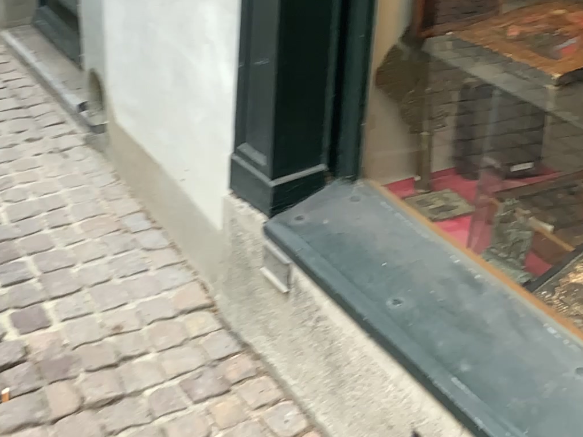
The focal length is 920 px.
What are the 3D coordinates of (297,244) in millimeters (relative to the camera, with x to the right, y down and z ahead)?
(14, 55, 2000)

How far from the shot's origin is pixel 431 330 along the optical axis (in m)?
1.72

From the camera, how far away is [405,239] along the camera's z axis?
1.94 m

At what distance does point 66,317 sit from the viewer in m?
2.35

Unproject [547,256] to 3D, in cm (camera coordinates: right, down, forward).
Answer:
(53, 8, 194)

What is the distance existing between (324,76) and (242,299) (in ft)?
2.04

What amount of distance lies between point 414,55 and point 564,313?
0.66 metres

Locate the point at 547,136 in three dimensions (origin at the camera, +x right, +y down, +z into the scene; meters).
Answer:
(0.51, -0.16, 1.86)

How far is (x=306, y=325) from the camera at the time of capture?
6.65ft

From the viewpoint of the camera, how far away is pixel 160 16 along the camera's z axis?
8.20ft

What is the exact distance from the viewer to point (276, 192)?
2.10 metres

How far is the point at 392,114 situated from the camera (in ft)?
6.96

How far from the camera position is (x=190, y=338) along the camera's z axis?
2.29 m

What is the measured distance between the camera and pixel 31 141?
3222mm
